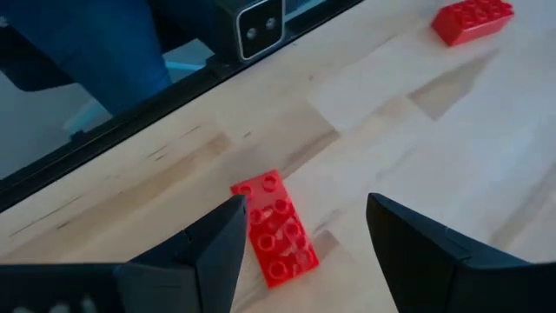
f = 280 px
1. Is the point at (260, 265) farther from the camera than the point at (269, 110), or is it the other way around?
The point at (269, 110)
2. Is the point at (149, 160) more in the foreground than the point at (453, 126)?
Yes
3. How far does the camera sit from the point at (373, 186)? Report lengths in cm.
19.9 cm
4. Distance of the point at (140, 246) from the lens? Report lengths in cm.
17.3 cm
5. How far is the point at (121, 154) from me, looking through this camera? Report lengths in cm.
19.7 cm
